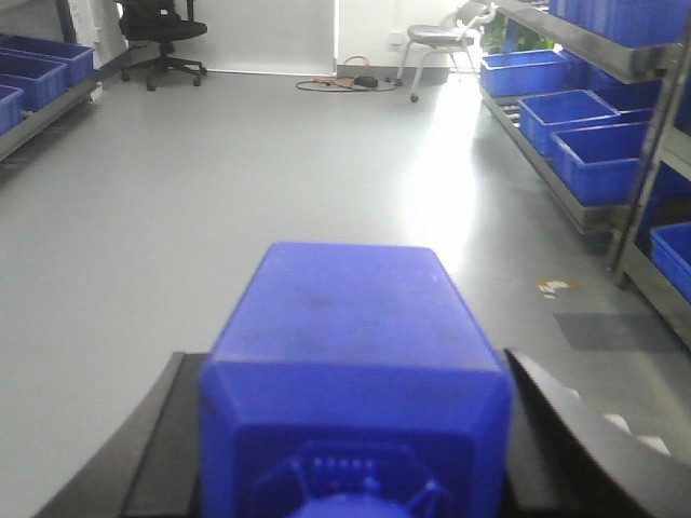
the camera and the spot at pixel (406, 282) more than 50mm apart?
Yes.
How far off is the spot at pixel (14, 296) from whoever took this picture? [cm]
~171.7cm.
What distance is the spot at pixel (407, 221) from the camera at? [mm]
~2200mm.
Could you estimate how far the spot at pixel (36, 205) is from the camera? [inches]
~89.0in.
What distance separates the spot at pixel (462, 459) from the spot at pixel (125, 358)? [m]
~1.594m.
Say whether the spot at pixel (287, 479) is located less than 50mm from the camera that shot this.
No.
